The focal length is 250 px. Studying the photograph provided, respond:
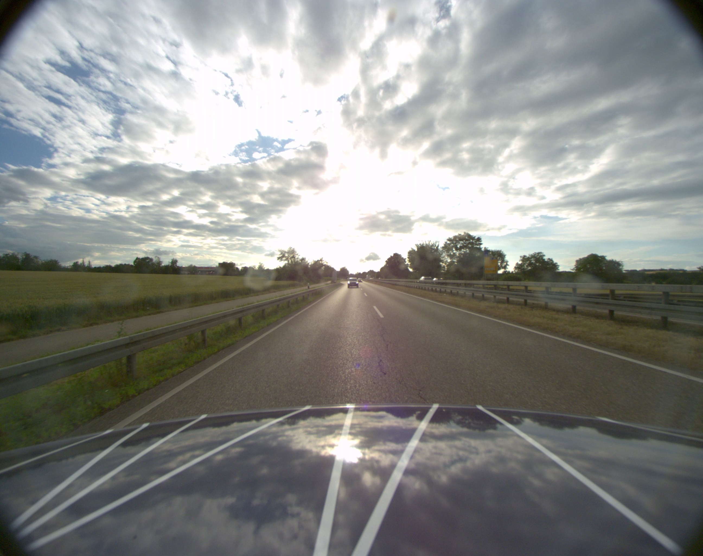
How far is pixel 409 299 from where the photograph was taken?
690 inches

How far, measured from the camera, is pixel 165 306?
16.1 metres

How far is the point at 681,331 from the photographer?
6702 mm

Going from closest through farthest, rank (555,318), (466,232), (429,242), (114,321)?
1. (555,318)
2. (114,321)
3. (466,232)
4. (429,242)

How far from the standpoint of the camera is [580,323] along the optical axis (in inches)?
313

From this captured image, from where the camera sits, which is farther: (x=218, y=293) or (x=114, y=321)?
(x=218, y=293)

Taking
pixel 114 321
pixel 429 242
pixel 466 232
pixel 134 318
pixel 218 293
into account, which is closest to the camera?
pixel 114 321

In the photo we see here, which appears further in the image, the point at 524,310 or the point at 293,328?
the point at 524,310

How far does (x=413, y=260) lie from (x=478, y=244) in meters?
22.5

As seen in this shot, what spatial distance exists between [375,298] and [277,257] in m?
64.8

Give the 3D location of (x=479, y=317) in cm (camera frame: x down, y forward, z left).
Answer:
(139, 934, -479)

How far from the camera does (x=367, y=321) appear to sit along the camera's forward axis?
9225 millimetres

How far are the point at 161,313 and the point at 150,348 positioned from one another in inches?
508

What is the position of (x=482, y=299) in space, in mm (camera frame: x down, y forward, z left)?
(1226, 15947, -8397)

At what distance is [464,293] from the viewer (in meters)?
18.6

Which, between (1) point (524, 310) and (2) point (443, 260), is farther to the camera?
(2) point (443, 260)

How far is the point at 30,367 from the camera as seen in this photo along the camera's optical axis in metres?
6.29

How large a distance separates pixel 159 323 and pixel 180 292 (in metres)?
7.70

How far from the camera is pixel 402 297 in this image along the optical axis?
62.3ft

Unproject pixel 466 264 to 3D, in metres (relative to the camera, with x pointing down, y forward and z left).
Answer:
(-2.87, 43.41, -19.96)

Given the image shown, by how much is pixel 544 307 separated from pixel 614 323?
4.14 meters

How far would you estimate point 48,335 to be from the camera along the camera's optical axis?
936 cm

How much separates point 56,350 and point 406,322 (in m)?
11.5
